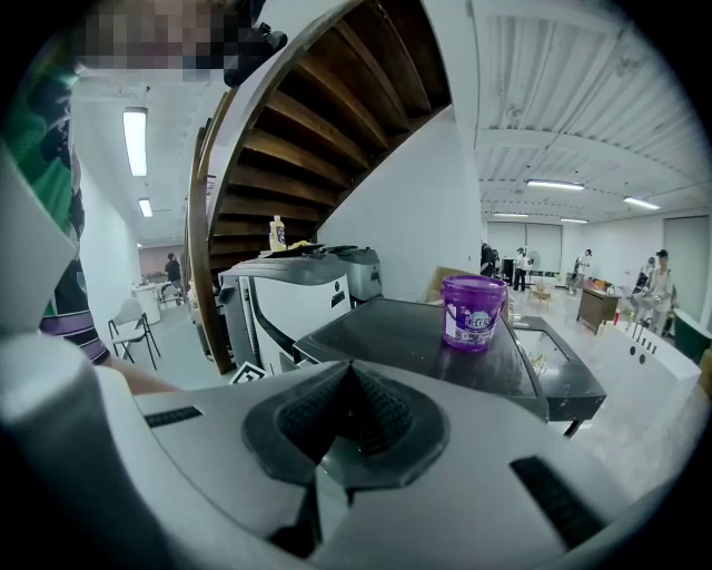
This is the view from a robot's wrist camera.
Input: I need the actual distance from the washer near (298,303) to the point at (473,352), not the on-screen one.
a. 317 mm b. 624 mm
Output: b. 624 mm
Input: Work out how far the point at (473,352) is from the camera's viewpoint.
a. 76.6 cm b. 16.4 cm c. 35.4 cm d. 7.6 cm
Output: c. 35.4 cm
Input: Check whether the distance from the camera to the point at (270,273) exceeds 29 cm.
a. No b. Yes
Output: b. Yes
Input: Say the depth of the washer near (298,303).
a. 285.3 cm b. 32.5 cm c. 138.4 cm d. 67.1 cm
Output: d. 67.1 cm
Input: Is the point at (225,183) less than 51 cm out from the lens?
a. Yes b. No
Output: b. No
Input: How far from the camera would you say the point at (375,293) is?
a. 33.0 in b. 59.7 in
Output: b. 59.7 in
